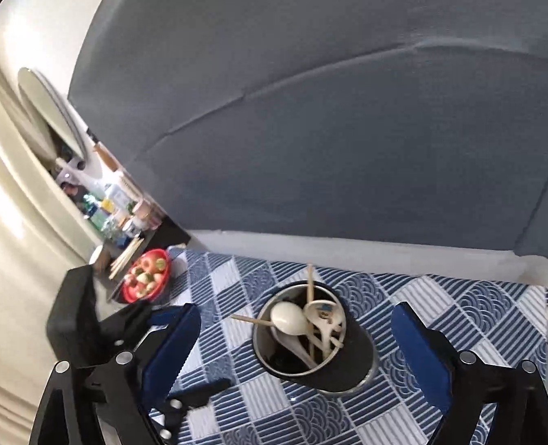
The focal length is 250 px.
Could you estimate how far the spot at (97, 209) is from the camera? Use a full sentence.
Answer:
From the lens, the spot at (97, 209) is about 1113 mm away.
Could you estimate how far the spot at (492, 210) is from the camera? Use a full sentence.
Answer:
From the lens, the spot at (492, 210) is about 253 mm away.
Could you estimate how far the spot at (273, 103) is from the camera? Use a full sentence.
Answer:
From the lens, the spot at (273, 103) is about 317 mm away.
